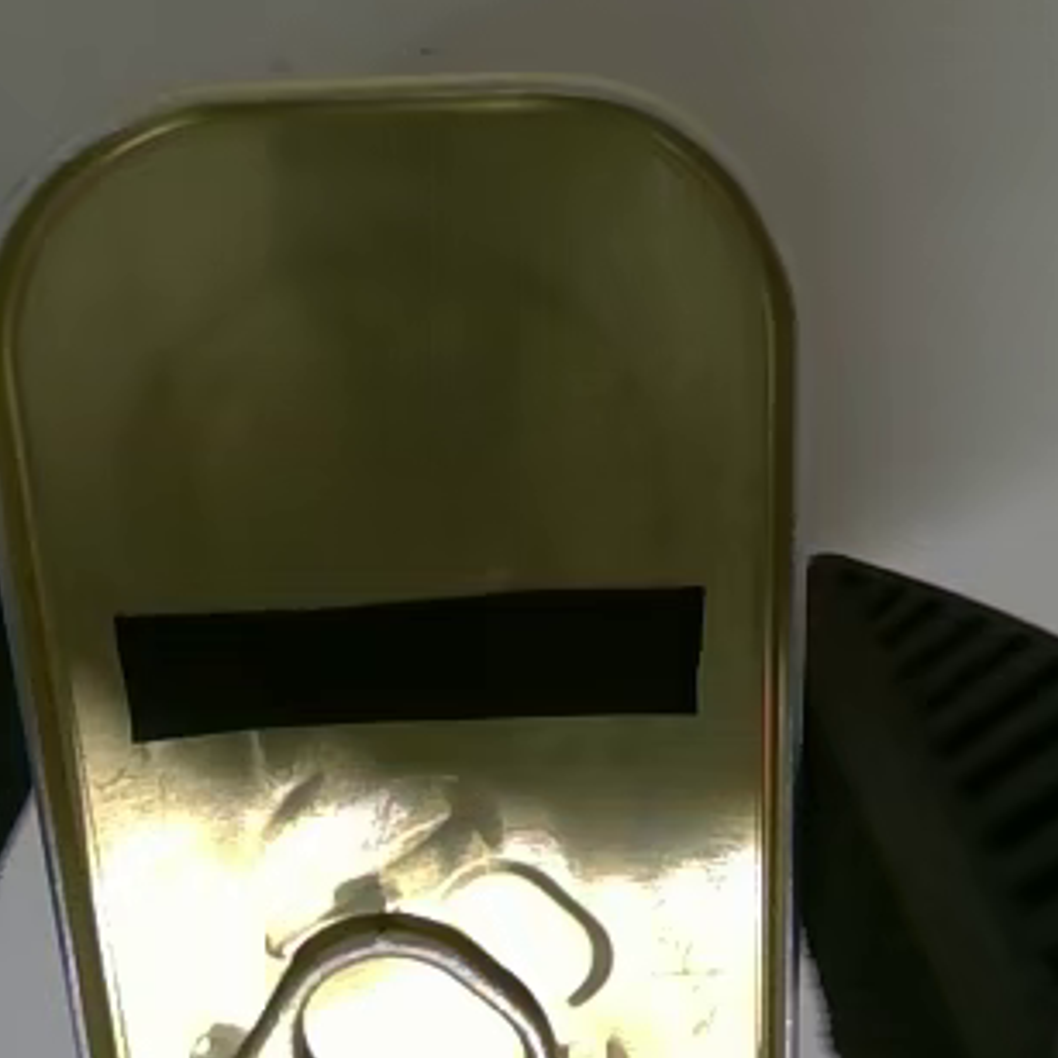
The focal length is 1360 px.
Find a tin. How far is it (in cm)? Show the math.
Pixel: (391, 384)
Endpoints: (29, 708), (784, 708)
Span in the image = 784 - 29 = 755 px
Actual span ≈ 5.7 cm
Distance from the camera = focal length * actual span / span in the image = 1360 * 5.7 / 755 = 10.3 cm
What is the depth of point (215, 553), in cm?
9.9
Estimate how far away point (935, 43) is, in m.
0.133
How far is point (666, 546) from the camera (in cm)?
9.9
